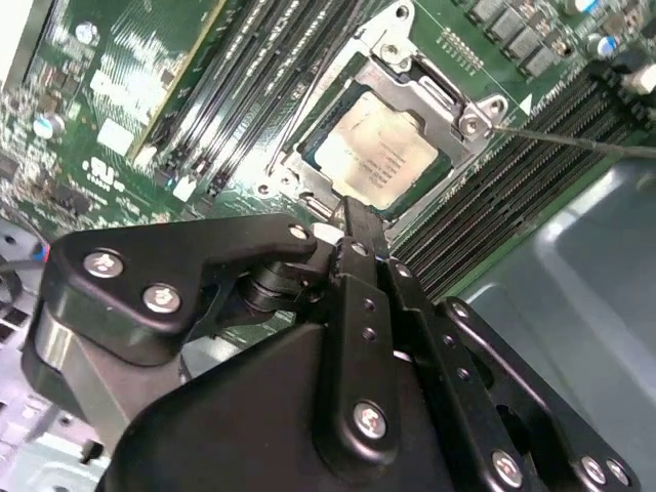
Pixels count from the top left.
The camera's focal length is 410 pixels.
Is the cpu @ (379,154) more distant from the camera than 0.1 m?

Yes.

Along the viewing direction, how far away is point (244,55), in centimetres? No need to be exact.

16

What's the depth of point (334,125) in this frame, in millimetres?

173

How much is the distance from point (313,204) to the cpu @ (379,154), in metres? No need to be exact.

0.04

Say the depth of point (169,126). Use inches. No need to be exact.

7

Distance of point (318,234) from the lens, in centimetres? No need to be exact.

14

